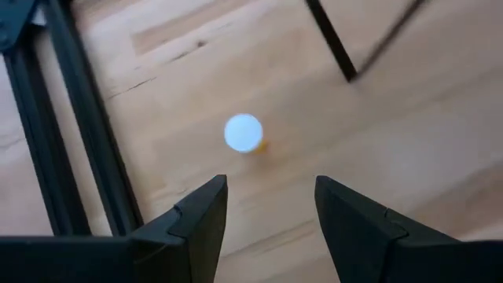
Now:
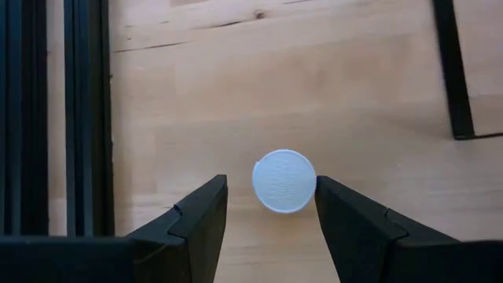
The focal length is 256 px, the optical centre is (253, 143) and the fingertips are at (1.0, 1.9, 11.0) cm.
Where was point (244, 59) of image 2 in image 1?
[199, 75]
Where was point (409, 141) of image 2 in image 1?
[322, 93]
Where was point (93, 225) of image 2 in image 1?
[128, 220]
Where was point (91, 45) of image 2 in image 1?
[90, 99]
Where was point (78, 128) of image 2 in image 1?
[98, 159]
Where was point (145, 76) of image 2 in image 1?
[135, 109]
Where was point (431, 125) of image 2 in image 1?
[332, 79]
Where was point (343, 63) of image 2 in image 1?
[264, 57]
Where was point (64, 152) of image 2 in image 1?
[94, 181]
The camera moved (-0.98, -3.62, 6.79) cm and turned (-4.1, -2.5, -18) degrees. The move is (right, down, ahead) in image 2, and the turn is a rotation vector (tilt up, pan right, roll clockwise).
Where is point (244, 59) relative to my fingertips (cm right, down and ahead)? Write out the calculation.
Same point in image 1: (199, 75)
Lens distortion: small
Corrected for the turn = (199, 75) rotated by (4.1, 2.5, 18) degrees = (236, 44)
Shift in y = 44 - 59 = -15 px
Pixels from centre = 44 - 143 = -99 px
Depth = (focal length * move down - pixels from centre * move ahead) / shift = (256 * (-3.62) - (-99) * 6.79) / (-15) = (-926.72 - (-672.21)) / (-15) = -254.51 / (-15) = 17.0 cm
Right of the camera = (x - centre x) * depth / focal length = (244 - 253) * 17.0 / 256 = -0.6 cm
Down from the camera = (y - centre y) * depth / focal length = (59 - 143) * 17.0 / 256 = -5.6 cm
Offset = (right, down, depth) - fingertips = (-0.6, -5.6, 17.0) - (1.0, 1.9, 11.0) = (-1.6, -7.5, 6.0) cm
Would closing now pinch that exact spot? no
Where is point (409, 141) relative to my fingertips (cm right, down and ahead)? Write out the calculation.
Same point in image 1: (322, 93)
Lens distortion: small
Corrected for the turn = (322, 93) rotated by (4.1, 2.5, 18) degrees = (350, 100)
Shift in x = 350 - 409 = -59 px
Pixels from centre = 350 - 253 = 97 px
Depth = (focal length * move right - pixels from centre * move ahead) / shift = (256 * (-0.98) - 97 * 6.79) / (-59) = (-250.88 - 658.63) / (-59) = -909.51 / (-59) = 15.4 cm
Right of the camera: about 9.6 cm
Down from the camera: about -0.1 cm
Offset = (right, down, depth) - fingertips = (9.6, -0.1, 15.4) - (1.0, 1.9, 11.0) = (8.6, -2.0, 4.4) cm
Would closing now pinch that exact spot? no
